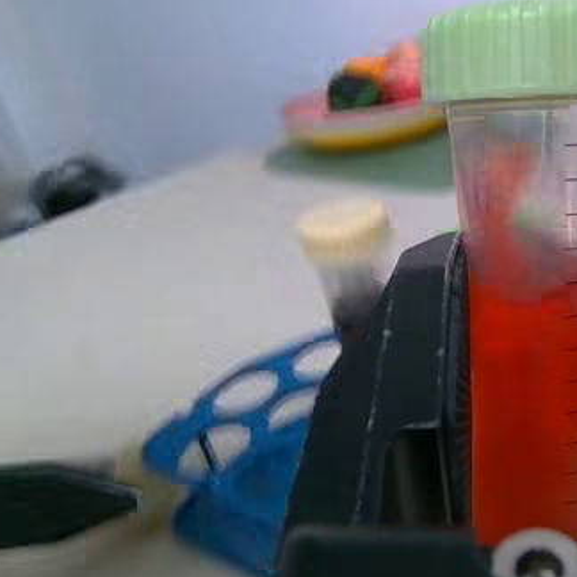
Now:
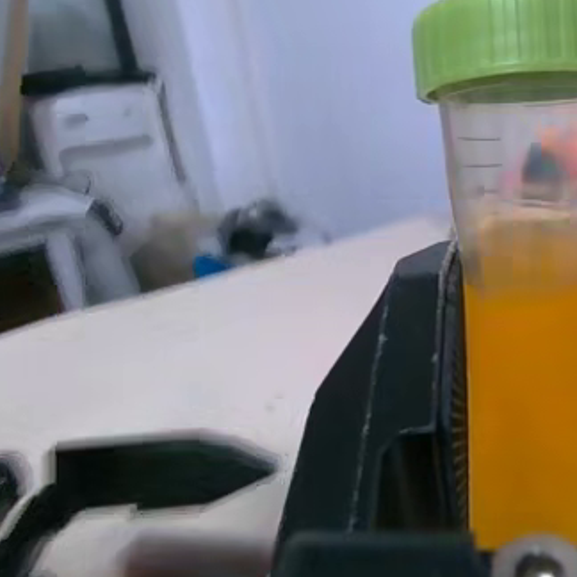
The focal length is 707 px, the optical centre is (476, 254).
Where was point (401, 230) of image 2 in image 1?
[217, 163]
